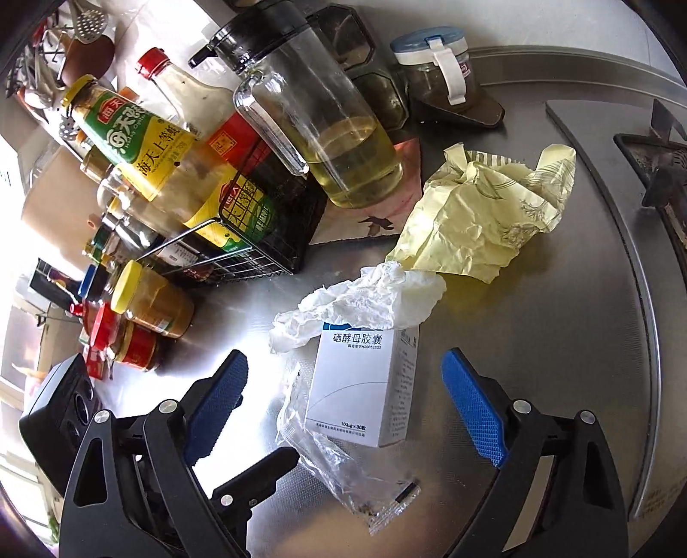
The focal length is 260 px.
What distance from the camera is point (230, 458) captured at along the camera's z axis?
0.602 feet

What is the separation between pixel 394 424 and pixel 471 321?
0.077m

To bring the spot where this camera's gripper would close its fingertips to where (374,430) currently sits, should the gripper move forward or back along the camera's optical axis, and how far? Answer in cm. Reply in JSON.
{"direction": "back", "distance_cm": 2.2}

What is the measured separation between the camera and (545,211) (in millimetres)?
117

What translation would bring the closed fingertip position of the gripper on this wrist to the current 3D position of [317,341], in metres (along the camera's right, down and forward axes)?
(-0.020, 0.009, 0.068)

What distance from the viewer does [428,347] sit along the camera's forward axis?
0.510ft

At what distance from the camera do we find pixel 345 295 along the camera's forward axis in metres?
0.142

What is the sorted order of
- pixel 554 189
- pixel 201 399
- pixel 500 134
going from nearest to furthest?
pixel 201 399
pixel 554 189
pixel 500 134

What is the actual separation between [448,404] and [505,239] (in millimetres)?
100

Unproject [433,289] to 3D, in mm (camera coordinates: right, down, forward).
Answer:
(46, 4, 130)

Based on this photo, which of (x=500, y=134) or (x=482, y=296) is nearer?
(x=482, y=296)

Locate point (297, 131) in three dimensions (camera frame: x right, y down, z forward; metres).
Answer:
(-0.032, -0.108, 0.165)

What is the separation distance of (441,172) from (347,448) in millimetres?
215

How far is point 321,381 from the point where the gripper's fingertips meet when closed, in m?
0.020

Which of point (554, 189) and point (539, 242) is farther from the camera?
point (539, 242)

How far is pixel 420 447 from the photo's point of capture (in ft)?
0.422

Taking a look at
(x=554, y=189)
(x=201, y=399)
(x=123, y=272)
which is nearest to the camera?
(x=201, y=399)

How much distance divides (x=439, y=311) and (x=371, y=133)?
5.58 inches

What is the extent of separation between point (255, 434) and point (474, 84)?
15.91 inches

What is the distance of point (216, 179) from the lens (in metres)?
0.177

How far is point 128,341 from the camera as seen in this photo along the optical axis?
257 mm

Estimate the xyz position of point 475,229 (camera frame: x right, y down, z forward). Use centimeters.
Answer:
(6.8, -2.7, 12.3)

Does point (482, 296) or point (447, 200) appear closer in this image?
point (447, 200)

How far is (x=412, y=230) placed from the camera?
0.142 metres

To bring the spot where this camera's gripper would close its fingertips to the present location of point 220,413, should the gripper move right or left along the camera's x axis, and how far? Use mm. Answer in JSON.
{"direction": "left", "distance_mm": 46}

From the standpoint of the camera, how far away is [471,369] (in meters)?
0.091
